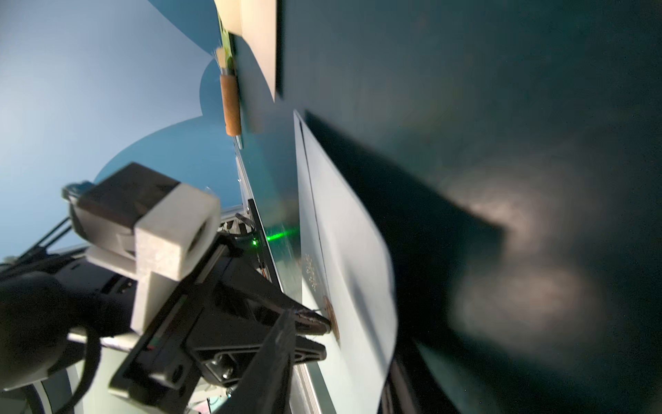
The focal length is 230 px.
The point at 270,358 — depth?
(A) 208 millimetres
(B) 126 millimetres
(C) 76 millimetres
(C) 76 millimetres
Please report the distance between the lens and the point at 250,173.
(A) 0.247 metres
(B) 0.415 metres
(B) 0.415 metres
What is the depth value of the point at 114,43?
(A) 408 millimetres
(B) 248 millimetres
(A) 408 millimetres
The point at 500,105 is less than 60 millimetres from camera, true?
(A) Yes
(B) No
(A) Yes
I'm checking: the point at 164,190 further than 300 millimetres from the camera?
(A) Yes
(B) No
(B) No
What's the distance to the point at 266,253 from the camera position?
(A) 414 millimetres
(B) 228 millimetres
(A) 414 millimetres
